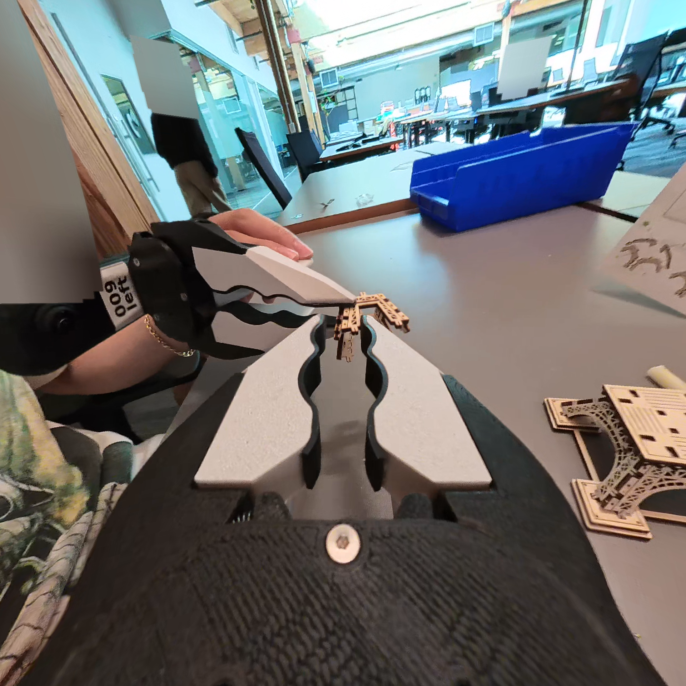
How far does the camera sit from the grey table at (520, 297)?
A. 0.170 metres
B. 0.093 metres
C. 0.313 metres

C

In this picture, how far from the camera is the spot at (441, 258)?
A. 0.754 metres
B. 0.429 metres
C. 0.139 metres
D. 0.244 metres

B

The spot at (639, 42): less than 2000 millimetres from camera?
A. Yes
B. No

B

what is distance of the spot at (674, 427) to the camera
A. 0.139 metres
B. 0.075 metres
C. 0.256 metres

A

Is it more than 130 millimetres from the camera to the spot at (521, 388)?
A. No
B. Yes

B

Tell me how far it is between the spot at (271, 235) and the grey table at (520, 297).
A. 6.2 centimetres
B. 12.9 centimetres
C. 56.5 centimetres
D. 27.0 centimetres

D

